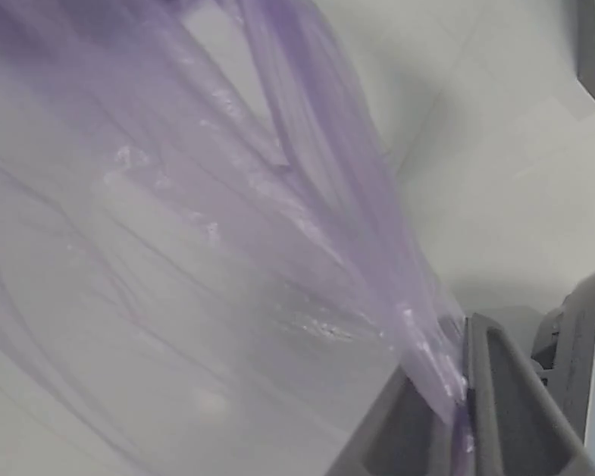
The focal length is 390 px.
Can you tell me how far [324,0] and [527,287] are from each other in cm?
53.2

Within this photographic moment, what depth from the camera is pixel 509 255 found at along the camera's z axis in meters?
0.53

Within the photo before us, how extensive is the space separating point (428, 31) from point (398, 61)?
131 mm

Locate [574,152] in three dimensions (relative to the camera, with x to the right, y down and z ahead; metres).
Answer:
(0.606, -0.166, 0.712)

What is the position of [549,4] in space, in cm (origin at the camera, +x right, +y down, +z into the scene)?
(78.2, -74.3, 92.6)

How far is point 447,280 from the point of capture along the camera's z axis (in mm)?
473

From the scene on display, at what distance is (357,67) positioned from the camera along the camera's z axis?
1.678 feet

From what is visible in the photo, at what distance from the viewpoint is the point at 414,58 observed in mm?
567

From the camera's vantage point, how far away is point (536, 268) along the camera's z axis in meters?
0.55

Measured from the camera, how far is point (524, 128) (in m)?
0.65

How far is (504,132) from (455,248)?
284 millimetres

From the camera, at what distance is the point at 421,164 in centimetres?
50.8

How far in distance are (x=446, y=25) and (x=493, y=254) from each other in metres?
0.45

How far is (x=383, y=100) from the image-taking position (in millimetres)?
514

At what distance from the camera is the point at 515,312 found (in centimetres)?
50.4

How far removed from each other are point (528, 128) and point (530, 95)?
0.354ft

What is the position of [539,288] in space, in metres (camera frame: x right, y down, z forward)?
(0.359, 0.097, 0.540)
